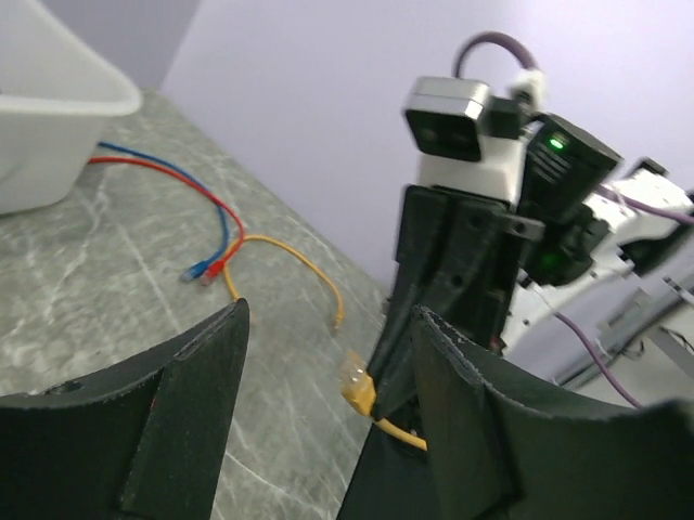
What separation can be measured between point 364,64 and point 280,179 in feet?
0.892

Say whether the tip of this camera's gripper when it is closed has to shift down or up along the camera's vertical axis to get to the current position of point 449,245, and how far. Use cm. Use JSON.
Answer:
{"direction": "up", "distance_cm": 2.7}

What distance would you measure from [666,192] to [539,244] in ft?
0.737

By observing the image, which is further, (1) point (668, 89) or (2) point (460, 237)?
(1) point (668, 89)

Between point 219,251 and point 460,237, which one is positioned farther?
point 219,251

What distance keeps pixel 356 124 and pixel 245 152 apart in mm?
242

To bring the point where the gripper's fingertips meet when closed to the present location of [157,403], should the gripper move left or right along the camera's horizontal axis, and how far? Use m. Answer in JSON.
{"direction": "left", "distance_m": 0.030}

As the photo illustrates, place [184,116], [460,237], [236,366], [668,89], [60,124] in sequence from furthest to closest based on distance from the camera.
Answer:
[184,116], [668,89], [60,124], [460,237], [236,366]

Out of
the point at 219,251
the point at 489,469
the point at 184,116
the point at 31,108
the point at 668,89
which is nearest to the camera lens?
the point at 489,469

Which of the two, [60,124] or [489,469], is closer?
[489,469]

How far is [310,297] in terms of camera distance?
644mm

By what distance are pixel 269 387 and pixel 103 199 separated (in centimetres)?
30.5

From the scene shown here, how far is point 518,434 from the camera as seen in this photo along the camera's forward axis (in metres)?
0.058

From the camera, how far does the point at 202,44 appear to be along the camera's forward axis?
0.840m

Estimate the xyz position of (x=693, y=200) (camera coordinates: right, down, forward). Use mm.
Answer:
(374, -67, 451)

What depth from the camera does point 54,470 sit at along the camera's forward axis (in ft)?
0.185

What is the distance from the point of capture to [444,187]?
24.6 centimetres

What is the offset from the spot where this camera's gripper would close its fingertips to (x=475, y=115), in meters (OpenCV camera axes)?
(0.068, -0.088, 0.051)

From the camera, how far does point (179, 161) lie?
0.703 meters

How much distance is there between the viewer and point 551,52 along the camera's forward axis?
66.2 centimetres

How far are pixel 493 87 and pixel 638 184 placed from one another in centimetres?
33.3

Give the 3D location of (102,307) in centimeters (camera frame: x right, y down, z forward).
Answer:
(-23.0, 4.2, 39.8)

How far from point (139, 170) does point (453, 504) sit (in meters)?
0.637

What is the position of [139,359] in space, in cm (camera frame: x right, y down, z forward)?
(-4.5, 2.1, 9.3)

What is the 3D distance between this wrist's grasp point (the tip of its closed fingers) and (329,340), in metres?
0.451

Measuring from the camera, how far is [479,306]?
0.777 feet

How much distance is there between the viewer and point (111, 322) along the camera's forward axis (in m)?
0.392
